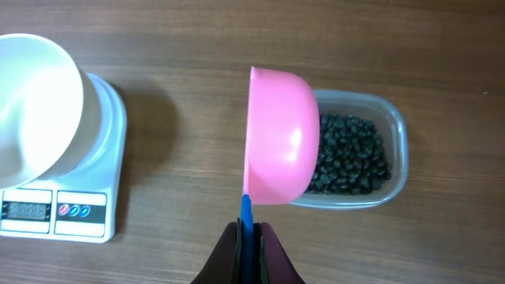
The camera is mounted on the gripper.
how far away is the bowl seen at [368, 106] from the camera in this shot -> 10.8 in
how far away is the pink scoop seen at [282, 113] from the camera in this shot -> 4.2 in
how far away is the scale seen at [60, 208] from the camera in this shot -> 12.6 in
Edge to edge, how wide is the pink scoop seen at [282, 113]? -> 1.2 in
what length is the pink scoop seen at [282, 113] -> 2.3 in
Kindly provide the distance between the pink scoop seen at [282, 113] and the bowl seen at [368, 106]. -> 8.1 in
